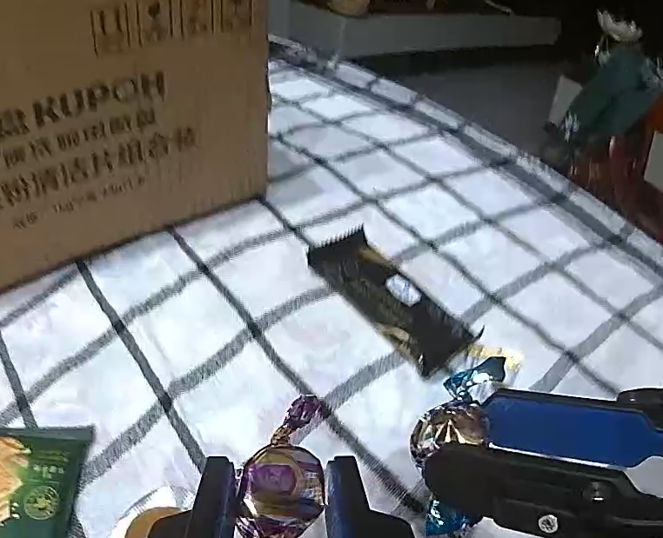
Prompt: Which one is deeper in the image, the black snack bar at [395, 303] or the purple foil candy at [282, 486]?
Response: Probably the black snack bar.

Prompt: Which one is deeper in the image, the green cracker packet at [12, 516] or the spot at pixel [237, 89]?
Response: Probably the spot at pixel [237, 89].

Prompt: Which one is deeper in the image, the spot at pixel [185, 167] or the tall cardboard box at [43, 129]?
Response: Probably the spot at pixel [185, 167].

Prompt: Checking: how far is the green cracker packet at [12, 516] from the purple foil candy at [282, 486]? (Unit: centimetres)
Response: The distance is about 11.2 cm.

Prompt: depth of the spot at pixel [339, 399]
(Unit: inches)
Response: Approximately 8.7 in.

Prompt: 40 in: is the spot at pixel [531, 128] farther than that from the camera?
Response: yes

